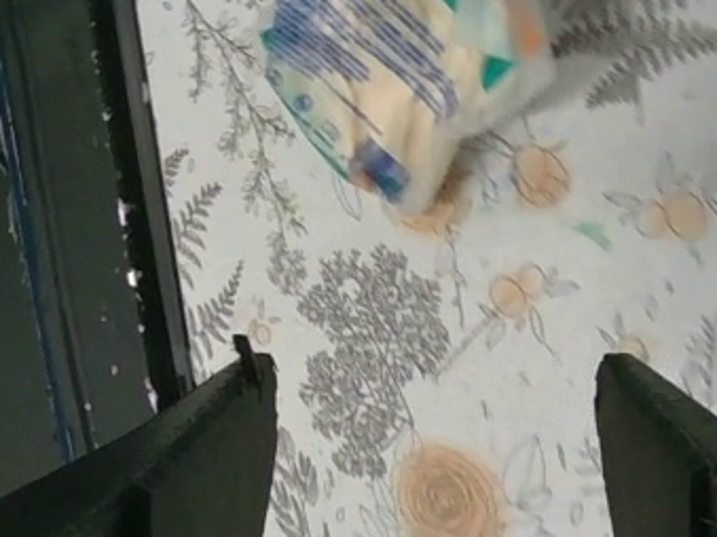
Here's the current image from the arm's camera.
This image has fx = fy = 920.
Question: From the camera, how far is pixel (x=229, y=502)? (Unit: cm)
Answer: Somewhere near 12.1 cm.

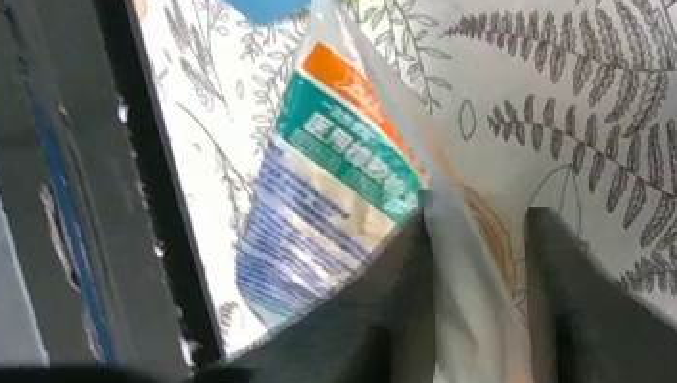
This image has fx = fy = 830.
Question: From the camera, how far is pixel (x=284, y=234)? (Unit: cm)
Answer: Somewhere near 16.9 cm.

